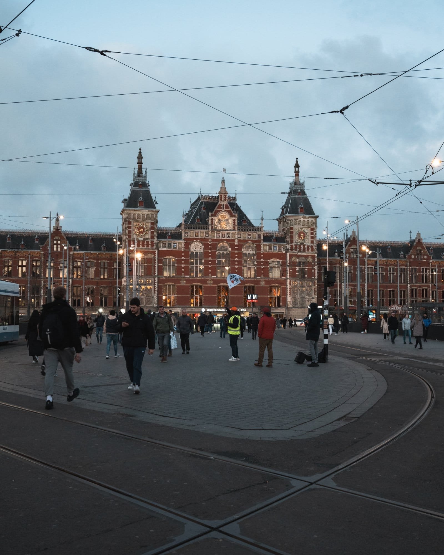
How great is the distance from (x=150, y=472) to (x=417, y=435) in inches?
131

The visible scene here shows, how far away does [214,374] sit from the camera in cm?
1232

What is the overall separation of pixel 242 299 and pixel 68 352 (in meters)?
58.6

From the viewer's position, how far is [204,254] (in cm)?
6650

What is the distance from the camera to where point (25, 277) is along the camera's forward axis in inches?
2660

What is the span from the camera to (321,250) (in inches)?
3071

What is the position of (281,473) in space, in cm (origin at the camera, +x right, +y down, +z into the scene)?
(53, 174, 479)

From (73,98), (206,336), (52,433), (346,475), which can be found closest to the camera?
(346,475)

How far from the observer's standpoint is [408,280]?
78250 millimetres

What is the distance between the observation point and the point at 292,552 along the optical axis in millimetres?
3268

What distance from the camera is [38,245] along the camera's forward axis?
69438 millimetres

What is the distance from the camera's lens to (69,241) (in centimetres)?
7088

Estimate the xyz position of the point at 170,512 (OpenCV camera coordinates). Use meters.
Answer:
(-0.36, 1.68, 3.86)

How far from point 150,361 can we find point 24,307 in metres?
55.3

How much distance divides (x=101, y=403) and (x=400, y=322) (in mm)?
35052

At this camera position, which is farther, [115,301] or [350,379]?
[115,301]

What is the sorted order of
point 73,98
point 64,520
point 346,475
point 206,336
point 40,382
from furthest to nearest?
point 206,336
point 73,98
point 40,382
point 346,475
point 64,520

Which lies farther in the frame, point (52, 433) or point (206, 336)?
point (206, 336)

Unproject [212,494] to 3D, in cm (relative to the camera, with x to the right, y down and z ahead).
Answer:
(-7, 170, 425)

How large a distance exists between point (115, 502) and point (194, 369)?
9.39m

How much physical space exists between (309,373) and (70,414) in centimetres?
664

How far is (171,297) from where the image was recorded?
65.2 m
